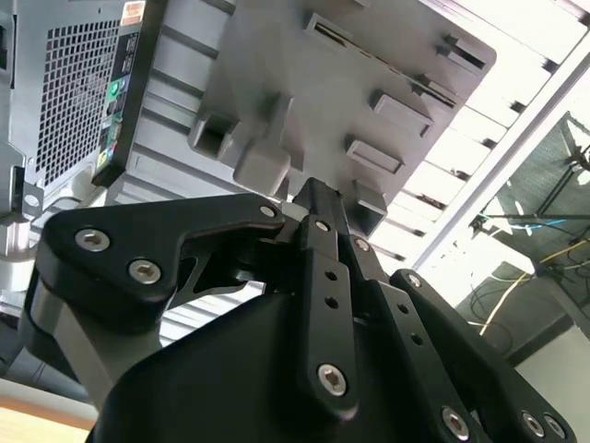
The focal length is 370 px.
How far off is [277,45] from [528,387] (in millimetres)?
301

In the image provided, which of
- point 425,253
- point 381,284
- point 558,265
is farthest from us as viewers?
point 558,265

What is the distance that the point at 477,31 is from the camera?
1.004ft

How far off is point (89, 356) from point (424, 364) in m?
0.068

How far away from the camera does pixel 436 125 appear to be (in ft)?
1.119

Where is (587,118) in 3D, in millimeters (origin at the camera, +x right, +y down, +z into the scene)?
(927, -315, 1138)

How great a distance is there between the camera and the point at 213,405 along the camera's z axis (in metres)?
0.058

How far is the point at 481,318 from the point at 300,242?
1754mm

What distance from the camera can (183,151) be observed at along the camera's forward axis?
37.5 centimetres

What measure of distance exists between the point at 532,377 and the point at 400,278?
1.941 metres

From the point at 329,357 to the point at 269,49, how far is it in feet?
0.989

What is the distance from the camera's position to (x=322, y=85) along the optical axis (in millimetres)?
328

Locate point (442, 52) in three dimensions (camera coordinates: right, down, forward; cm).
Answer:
(12.6, -14.1, 30.6)

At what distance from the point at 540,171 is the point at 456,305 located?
2.116 ft

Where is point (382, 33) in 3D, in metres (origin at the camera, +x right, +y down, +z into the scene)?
(0.074, -0.155, 0.303)

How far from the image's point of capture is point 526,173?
1.242m

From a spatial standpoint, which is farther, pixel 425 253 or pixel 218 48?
pixel 425 253

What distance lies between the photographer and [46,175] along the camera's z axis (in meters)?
0.252

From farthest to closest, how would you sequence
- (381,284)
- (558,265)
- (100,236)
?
(558,265) > (381,284) > (100,236)

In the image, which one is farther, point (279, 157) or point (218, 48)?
point (218, 48)

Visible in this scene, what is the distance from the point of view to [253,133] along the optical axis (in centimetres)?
35.4

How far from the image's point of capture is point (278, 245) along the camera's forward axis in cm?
11.5

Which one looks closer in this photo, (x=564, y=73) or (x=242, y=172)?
(x=242, y=172)
